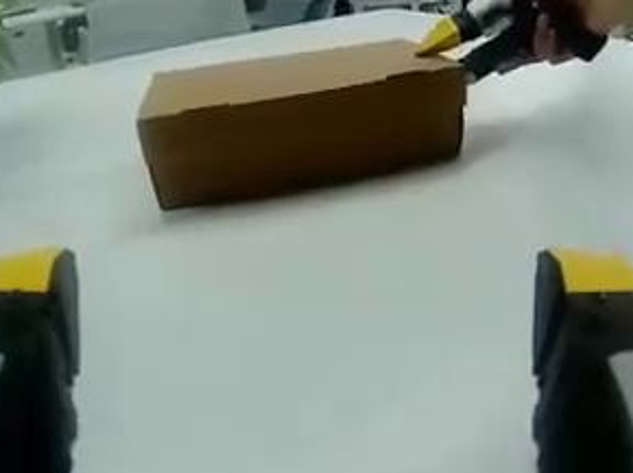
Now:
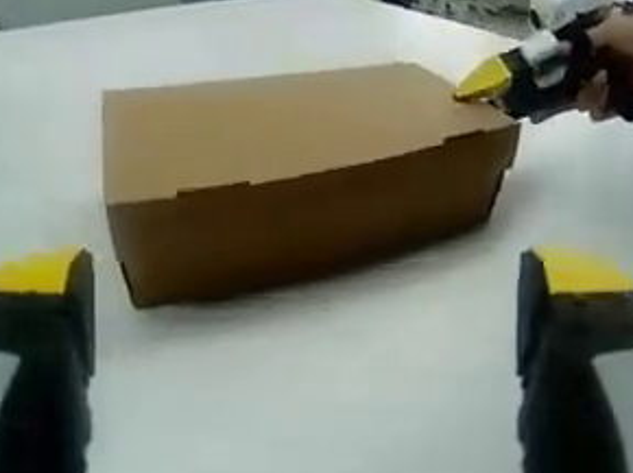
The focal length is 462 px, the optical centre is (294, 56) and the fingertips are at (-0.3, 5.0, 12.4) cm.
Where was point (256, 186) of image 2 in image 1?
[239, 105]
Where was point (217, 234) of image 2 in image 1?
[219, 146]
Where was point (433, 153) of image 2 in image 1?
[382, 87]
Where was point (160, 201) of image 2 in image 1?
[169, 117]
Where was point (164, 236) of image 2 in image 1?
[182, 149]
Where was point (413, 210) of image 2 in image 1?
[380, 136]
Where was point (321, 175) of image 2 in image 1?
[294, 98]
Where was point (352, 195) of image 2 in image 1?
[330, 120]
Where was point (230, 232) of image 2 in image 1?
[228, 145]
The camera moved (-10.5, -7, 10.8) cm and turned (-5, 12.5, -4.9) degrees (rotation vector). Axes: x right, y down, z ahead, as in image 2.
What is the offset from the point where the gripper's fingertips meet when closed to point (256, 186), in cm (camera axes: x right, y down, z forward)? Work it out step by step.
Match in image 1: (239, 105)
Lens distortion: small
With the camera's turn undone = (239, 105) rotated by (5, -12.5, 4.9) degrees = (130, 56)
Shift in y = 56 − 186 = -130 px
Pixels from centre = 56 − 56 = 0 px
Depth = (focal length × move down − pixels from centre × move ahead) ÷ shift = (462 × (-7) − 0 × 10.8) ÷ (-130) = (-3234 − 0) ÷ (-130) = -3234 ÷ (-130) = 24.9 cm
Right of the camera ≈ -2.1 cm
Down from the camera ≈ 7.2 cm
From the fingertips = (right, down, depth) − fingertips = (-2.1, 7.2, 24.9) − (-0.3, 5.0, 12.4) = (-1.8, 2.2, 12.5) cm
Is that point where the fingertips would close? no
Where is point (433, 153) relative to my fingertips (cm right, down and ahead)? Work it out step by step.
Match in image 1: (382, 87)
Lens distortion: small
With the camera's turn undone = (382, 87) rotated by (5, -12.5, 4.9) degrees = (279, 49)
Shift in x = 279 − 433 = -154 px
Pixels from centre = 279 − 294 = -15 px
Depth = (focal length × move right − pixels from centre × move ahead) ÷ shift = (462 × (-10.5) − (-15) × 10.8) ÷ (-154) = (-4851 − (-162)) ÷ (-154) = -4689 ÷ (-154) = 30.4 cm
Right of the camera ≈ 9.6 cm
Down from the camera ≈ 6.7 cm
From the fingertips = (right, down, depth) − fingertips = (9.6, 6.7, 30.4) − (-0.3, 5.0, 12.4) = (9.9, 1.7, 18.0) cm
Is that point where the fingertips would close? no
